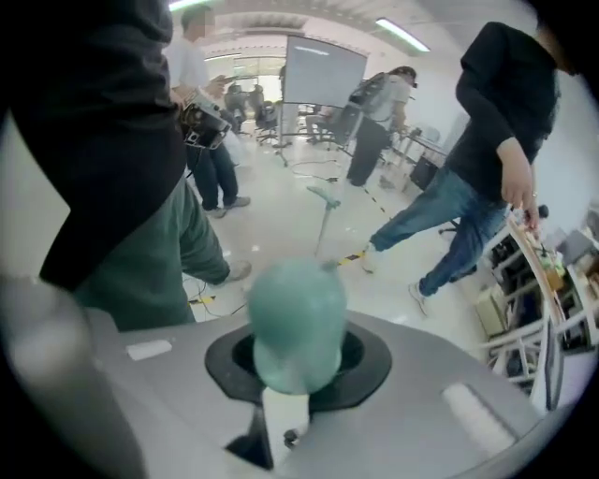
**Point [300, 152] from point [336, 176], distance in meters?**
0.97

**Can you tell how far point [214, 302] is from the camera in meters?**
0.78

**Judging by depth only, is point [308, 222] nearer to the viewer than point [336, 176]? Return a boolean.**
true

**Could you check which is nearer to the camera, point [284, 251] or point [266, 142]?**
point [284, 251]

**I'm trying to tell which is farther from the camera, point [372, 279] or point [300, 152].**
point [300, 152]

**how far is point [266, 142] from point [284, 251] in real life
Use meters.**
2.78

